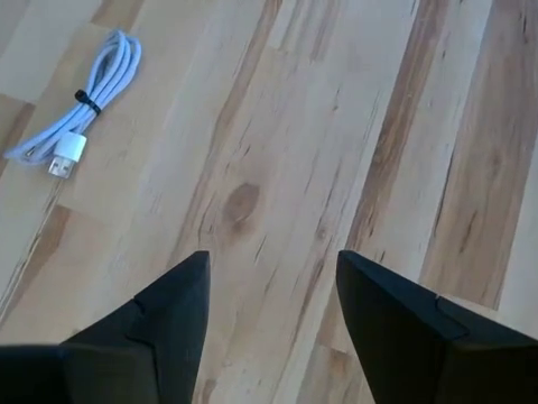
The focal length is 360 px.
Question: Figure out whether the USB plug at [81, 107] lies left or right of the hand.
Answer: Left

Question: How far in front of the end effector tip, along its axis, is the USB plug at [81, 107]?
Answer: Roughly 139 millimeters

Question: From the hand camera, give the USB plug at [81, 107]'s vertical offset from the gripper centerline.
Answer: Up by 32 millimeters

